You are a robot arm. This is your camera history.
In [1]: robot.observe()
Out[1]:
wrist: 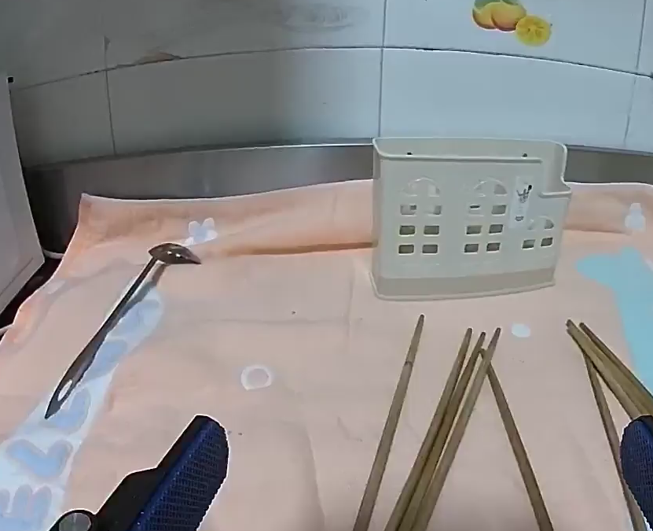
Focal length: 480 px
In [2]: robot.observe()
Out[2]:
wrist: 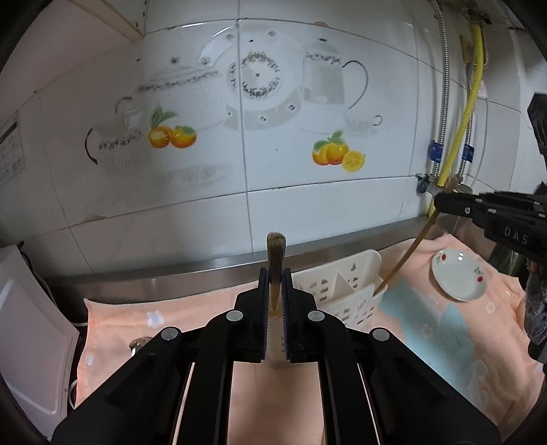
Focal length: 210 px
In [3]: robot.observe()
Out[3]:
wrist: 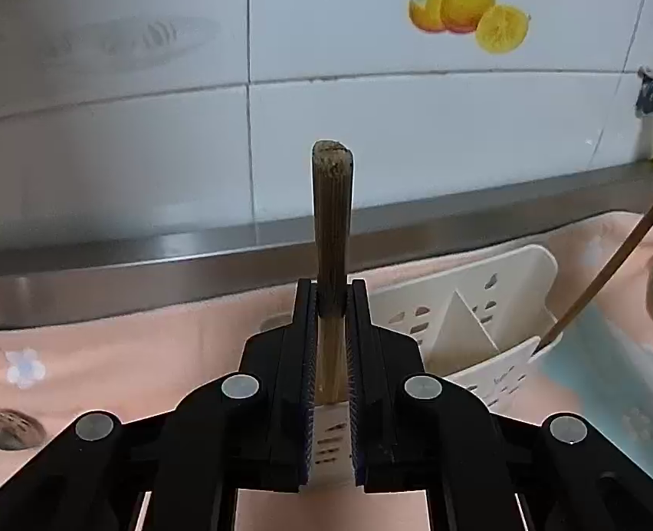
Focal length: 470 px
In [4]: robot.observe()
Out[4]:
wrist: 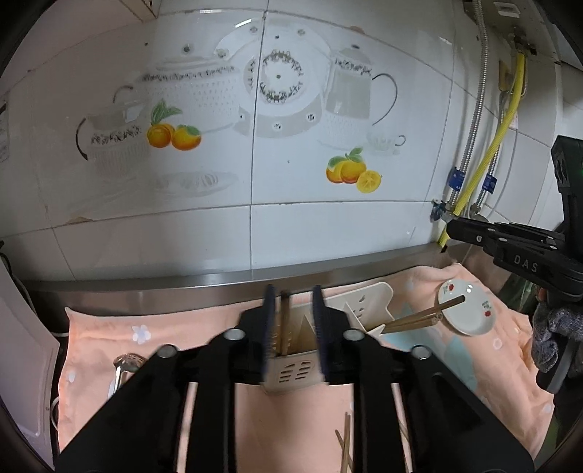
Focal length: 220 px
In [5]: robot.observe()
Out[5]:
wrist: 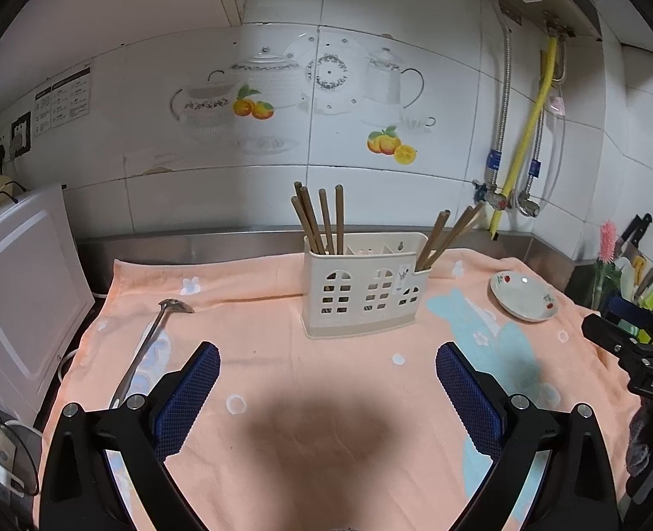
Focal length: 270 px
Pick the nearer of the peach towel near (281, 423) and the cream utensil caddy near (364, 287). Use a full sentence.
Between the peach towel near (281, 423) and the cream utensil caddy near (364, 287), the lens is nearest to the peach towel.
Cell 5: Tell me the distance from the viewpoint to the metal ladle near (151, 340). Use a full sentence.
Looking through the camera, the metal ladle near (151, 340) is about 32.9 centimeters away.
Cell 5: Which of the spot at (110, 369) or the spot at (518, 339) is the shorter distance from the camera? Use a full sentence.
Measured from the camera, the closer of the spot at (110, 369) and the spot at (518, 339) is the spot at (110, 369).
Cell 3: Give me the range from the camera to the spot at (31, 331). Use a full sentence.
The picture puts the spot at (31, 331) at a depth of 32.2 centimeters.
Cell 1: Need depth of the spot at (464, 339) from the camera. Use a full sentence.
Seen from the camera, the spot at (464, 339) lies at a depth of 39.7 centimeters.
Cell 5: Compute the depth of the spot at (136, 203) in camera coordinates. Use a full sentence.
From where the picture was taken, the spot at (136, 203) is about 38.6 centimeters away.
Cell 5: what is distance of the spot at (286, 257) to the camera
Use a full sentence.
In camera coordinates, the spot at (286, 257) has a depth of 46.4 centimeters.
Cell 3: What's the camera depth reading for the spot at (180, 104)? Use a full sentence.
From where the picture was taken, the spot at (180, 104) is about 26.2 centimeters away.
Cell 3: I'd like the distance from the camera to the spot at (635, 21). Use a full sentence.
Judging by eye, the spot at (635, 21) is 30.1 centimeters from the camera.
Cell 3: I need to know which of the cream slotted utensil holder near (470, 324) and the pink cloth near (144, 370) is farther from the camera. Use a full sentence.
For the cream slotted utensil holder near (470, 324) versus the pink cloth near (144, 370), the deeper object is the pink cloth.
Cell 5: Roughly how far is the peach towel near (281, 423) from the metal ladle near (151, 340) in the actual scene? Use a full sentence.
The metal ladle near (151, 340) lies at a distance from the peach towel near (281, 423) of about 23.1 centimeters.
